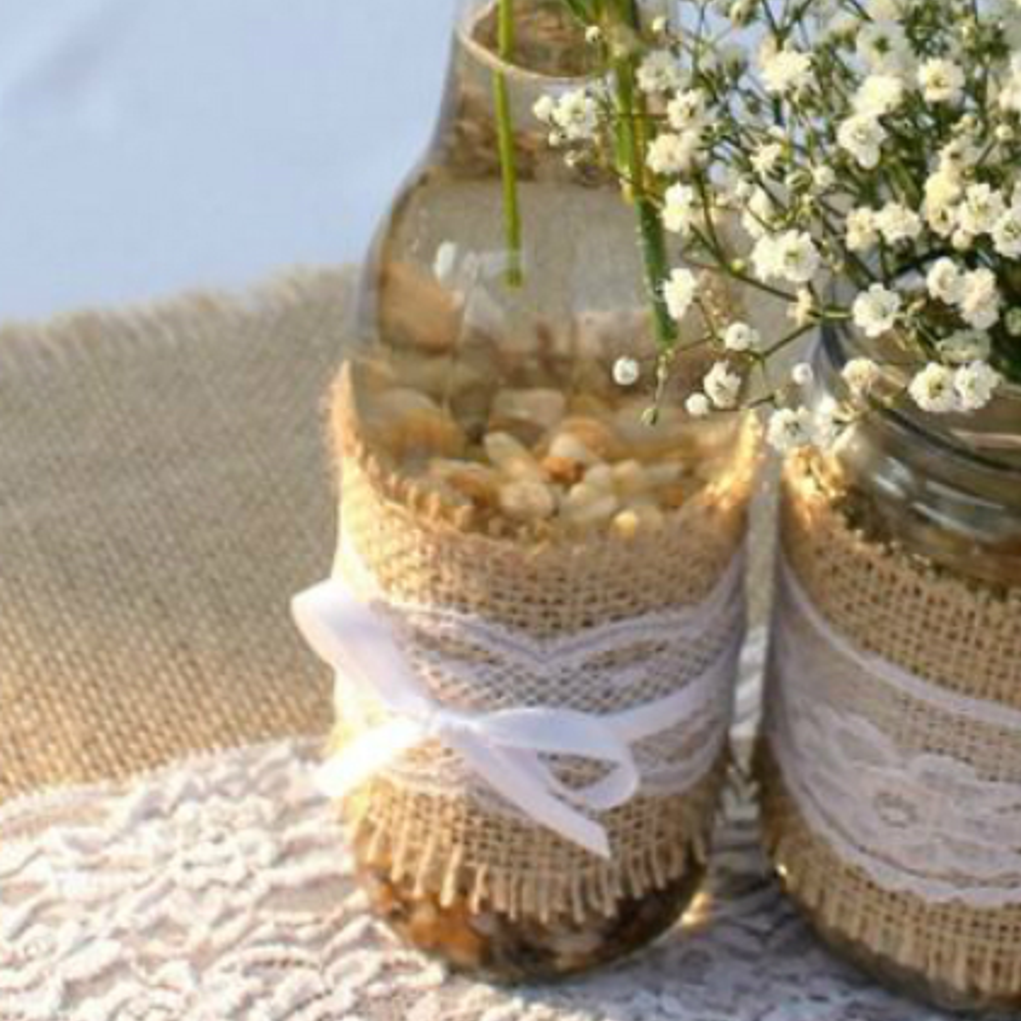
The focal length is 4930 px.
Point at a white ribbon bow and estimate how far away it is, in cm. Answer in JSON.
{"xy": [485, 729], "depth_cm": 84.1}
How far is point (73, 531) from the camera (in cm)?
98.6
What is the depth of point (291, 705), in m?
0.947
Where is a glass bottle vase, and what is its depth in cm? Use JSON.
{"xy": [545, 347], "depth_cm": 82.7}
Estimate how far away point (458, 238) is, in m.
0.832
